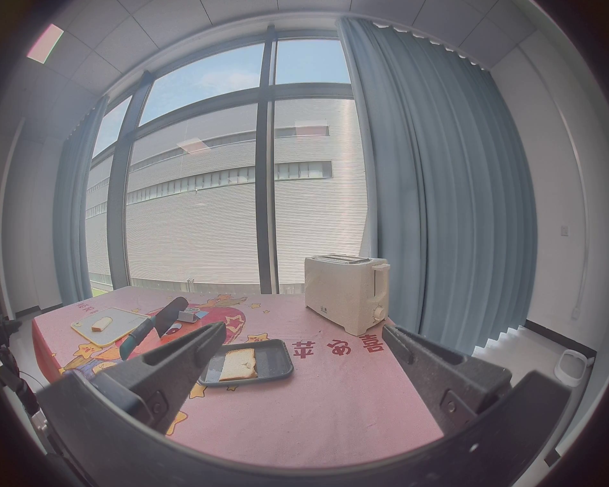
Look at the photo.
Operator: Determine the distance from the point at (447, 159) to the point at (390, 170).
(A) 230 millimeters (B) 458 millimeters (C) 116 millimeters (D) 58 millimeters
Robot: (B) 458 millimeters
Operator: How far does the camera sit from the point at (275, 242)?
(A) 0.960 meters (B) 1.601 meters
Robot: (A) 0.960 meters
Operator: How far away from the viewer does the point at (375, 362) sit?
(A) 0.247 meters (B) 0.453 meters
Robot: (A) 0.247 meters
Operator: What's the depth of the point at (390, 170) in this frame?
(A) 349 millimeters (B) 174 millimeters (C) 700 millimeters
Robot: (C) 700 millimeters
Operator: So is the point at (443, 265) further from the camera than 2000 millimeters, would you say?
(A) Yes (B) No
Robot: (B) No
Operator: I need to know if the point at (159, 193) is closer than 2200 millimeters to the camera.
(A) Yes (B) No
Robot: (A) Yes
